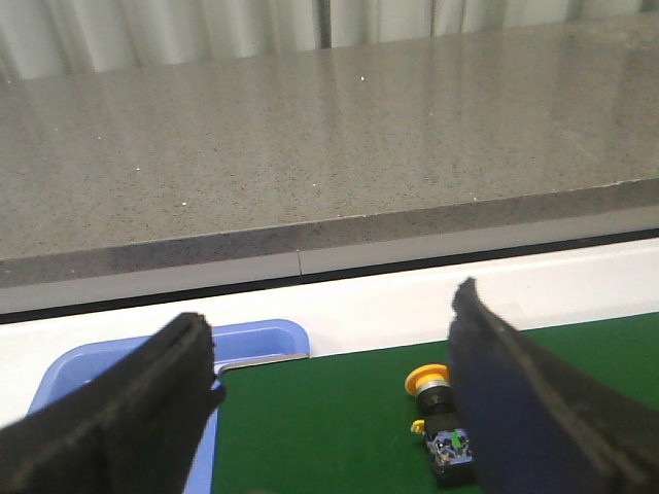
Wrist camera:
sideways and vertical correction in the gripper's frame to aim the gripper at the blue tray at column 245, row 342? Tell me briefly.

Move the gripper 8.2cm to the left and 22.2cm down.

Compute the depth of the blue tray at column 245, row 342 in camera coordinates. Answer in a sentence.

The distance from the camera to the blue tray is 52.2cm.

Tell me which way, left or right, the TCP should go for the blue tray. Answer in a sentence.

Horizontally, the blue tray is offset from the gripper to the left.

